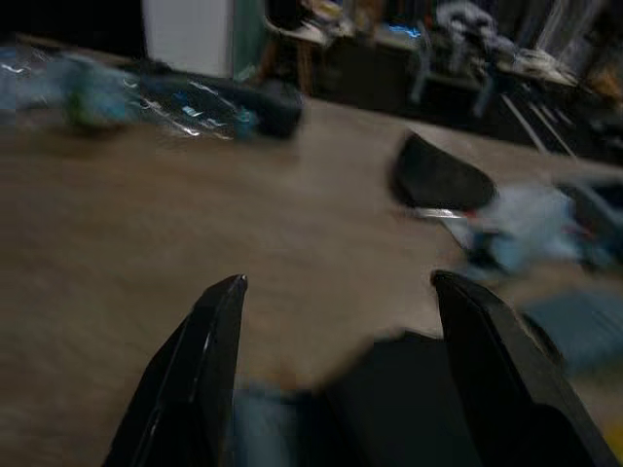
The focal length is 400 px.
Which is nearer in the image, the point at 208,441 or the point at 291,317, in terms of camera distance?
the point at 208,441

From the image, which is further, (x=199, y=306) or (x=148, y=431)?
(x=199, y=306)

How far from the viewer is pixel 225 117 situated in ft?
1.323

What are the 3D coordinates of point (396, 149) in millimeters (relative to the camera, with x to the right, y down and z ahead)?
(93, -88, 441)

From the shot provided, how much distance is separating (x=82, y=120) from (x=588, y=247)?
46.0 cm

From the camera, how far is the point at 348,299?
0.837 feet

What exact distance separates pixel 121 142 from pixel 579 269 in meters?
0.402

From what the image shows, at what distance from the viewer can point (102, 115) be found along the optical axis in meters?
0.360

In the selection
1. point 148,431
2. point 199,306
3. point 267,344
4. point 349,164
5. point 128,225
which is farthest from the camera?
point 349,164

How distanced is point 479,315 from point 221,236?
0.225 metres

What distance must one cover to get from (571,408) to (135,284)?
226 mm

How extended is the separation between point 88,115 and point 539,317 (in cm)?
39.9

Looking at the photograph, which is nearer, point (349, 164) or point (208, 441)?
point (208, 441)

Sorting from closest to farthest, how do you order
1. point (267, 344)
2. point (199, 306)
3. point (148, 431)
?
point (148, 431) < point (199, 306) < point (267, 344)

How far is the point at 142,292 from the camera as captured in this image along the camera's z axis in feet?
0.763

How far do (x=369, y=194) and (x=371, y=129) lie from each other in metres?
0.136

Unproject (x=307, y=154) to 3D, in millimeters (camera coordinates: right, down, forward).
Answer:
(-6, -75, 400)

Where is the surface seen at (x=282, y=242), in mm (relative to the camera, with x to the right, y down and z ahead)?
(-22, 11, 290)

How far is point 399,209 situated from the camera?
0.351 metres

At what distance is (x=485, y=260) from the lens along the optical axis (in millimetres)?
310

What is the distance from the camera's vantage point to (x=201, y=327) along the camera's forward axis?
80mm

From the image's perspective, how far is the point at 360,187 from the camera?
1.215 ft

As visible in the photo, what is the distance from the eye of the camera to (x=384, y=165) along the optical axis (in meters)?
0.408
